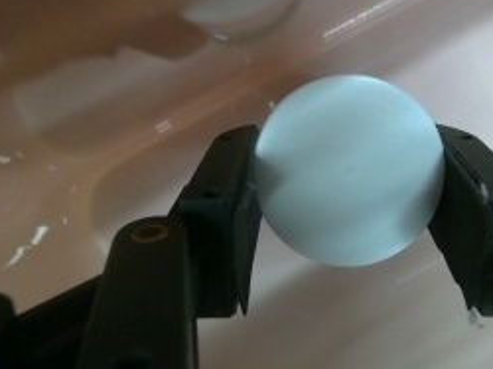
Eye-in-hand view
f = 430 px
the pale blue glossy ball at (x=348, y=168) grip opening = 4 centimeters
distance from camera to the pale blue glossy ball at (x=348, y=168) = 9 centimeters
